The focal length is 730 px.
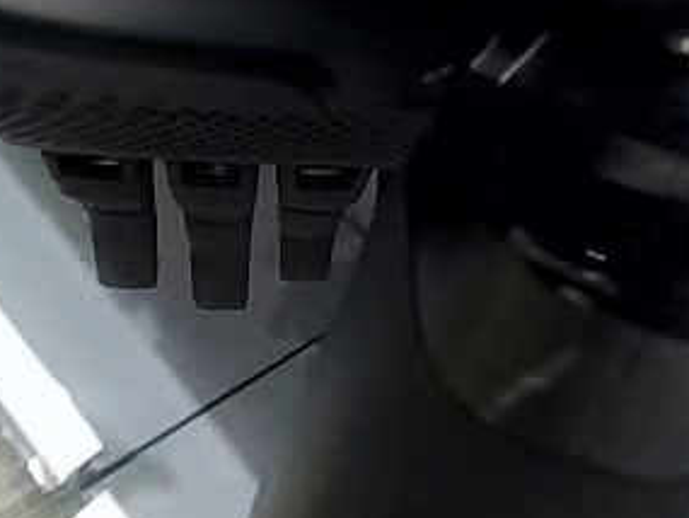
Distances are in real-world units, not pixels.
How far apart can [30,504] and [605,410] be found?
572mm

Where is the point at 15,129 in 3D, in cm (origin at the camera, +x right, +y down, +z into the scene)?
(-3.6, -1.4, 7.9)

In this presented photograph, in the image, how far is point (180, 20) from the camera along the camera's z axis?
5.5cm

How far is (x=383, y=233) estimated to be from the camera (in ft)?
0.213

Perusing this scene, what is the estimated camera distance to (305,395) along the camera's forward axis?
7.7cm

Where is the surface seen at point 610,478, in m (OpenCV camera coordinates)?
(0.021, 0.017, 0.059)

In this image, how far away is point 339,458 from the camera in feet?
0.222

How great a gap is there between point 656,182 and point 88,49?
0.047 meters

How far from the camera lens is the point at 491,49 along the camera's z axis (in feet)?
0.192

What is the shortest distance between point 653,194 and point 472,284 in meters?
0.018

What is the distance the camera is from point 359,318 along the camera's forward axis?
66 mm

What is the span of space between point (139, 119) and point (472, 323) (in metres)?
0.041

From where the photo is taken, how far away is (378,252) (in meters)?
0.064

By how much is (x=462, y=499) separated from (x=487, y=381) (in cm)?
1.2

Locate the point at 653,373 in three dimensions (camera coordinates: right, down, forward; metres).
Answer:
(0.023, 0.009, 0.055)

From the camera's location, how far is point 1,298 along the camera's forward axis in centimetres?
47.9

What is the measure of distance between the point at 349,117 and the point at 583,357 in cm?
3.1

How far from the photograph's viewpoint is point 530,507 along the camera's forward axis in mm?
60
